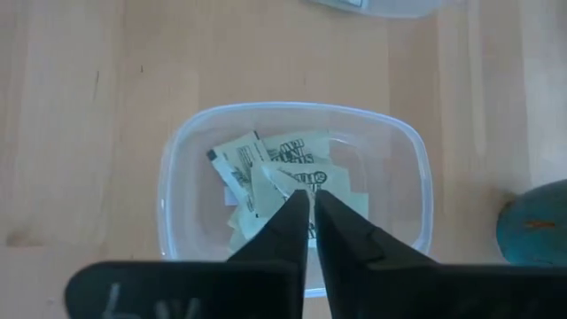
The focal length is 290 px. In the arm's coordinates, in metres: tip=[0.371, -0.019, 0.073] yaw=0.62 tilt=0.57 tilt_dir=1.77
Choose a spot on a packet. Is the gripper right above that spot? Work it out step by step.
Packet: pixel (282, 181)
Spot straight below the gripper: (268, 206)
Error right in the picture ≈ 0.003 m
Error up in the picture ≈ 0.014 m
Picture right, in the arm's axes = (cos(yaw), sin(yaw)) = (cos(0.62), sin(0.62)) = (0.814, 0.581)
Picture up, in the arm's axes = (-sin(yaw), cos(yaw)) = (-0.581, 0.814)
Move = error right × picture right + error up × picture up = 0.003 × (0.814, 0.581) + 0.014 × (-0.581, 0.814) = (-0.006, 0.013) m
Target = tip + move = (0.371, -0.019) + (-0.006, 0.013) = (0.365, -0.006) m
Distance to move = √((-0.006)² + 0.013²) = 0.014 m
Lined up (within 0.02 m)? 0.014 < 0.02, so yes
